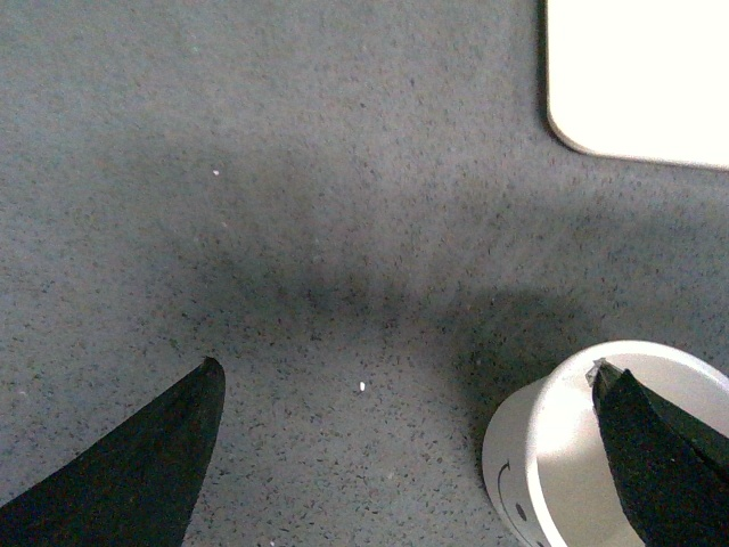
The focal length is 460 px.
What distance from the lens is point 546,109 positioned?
0.323 meters

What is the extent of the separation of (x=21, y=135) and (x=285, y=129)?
18.5 cm

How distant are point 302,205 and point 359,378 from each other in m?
0.115

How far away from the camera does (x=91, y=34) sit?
0.353 metres

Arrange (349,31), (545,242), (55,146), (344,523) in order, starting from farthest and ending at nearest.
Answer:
(349,31)
(55,146)
(545,242)
(344,523)

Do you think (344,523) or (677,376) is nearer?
(677,376)

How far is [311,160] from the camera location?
0.304 metres

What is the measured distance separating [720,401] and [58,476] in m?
0.201

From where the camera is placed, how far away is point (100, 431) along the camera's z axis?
233mm

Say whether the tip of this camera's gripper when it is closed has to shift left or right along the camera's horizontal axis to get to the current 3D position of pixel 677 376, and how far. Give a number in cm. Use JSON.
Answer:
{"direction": "right", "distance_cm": 11.0}

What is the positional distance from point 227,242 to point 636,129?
28.8 centimetres

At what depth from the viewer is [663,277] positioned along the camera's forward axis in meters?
0.272

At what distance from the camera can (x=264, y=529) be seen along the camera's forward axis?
22.0 centimetres

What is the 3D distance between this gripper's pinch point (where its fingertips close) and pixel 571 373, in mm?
97

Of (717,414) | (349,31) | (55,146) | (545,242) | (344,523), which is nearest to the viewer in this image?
(717,414)

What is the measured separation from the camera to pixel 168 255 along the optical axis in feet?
0.906

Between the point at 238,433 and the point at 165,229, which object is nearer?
the point at 238,433

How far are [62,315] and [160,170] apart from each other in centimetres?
10.9

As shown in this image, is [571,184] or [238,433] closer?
[238,433]

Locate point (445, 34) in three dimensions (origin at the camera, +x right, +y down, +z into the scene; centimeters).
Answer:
(6.4, -19.1, 35.2)

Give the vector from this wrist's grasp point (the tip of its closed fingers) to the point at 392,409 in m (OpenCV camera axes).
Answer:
(0.006, 0.047, 0.140)

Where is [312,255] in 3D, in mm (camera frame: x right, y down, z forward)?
(-31, -15, 276)

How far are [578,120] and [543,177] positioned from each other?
0.057 m

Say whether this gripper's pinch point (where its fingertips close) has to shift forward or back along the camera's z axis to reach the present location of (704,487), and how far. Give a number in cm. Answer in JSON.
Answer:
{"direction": "back", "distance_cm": 3.0}

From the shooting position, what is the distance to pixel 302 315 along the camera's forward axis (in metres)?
0.262

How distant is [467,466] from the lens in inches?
9.11

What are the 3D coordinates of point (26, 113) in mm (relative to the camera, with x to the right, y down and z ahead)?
(-241, -119, 322)
